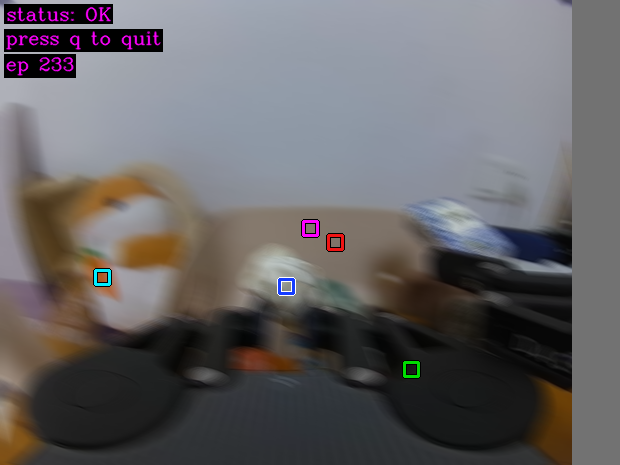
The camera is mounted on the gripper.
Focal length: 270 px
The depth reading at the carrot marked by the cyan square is 20.9 cm.
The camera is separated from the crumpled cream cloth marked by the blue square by 12.8 cm.
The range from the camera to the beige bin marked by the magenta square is 29.3 cm.
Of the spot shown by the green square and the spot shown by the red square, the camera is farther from the spot shown by the red square.
